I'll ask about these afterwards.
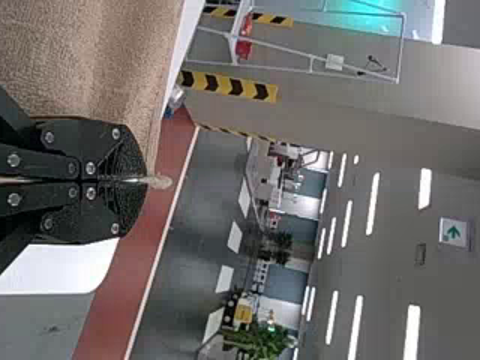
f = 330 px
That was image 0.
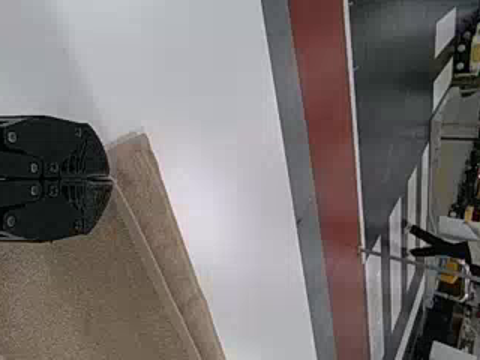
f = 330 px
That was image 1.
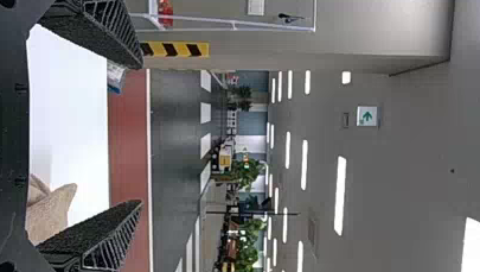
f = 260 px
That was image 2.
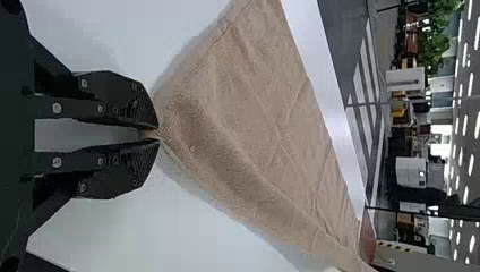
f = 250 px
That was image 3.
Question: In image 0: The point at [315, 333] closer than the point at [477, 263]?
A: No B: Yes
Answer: A

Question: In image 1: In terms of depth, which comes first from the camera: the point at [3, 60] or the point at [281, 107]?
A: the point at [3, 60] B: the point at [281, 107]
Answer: A

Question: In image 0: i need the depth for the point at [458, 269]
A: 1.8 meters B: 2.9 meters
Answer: B

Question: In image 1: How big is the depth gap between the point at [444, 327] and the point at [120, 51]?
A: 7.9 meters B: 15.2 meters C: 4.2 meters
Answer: A

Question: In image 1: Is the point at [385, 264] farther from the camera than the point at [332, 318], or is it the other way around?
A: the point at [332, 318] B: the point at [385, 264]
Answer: B

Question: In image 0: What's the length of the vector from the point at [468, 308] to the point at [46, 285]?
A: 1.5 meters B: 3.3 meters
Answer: B

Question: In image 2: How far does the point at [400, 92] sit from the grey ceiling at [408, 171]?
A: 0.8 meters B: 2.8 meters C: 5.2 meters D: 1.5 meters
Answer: A

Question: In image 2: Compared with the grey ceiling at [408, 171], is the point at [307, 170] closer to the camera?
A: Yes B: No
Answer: B

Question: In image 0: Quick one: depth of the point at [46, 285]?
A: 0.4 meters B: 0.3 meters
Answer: A

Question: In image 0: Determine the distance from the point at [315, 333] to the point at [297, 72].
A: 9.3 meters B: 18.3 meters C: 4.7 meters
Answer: A

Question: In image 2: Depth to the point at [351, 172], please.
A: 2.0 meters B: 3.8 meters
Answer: B

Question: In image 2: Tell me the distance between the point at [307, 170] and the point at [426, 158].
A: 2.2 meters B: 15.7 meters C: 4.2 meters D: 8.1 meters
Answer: C

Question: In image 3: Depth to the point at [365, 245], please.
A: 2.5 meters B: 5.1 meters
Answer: B

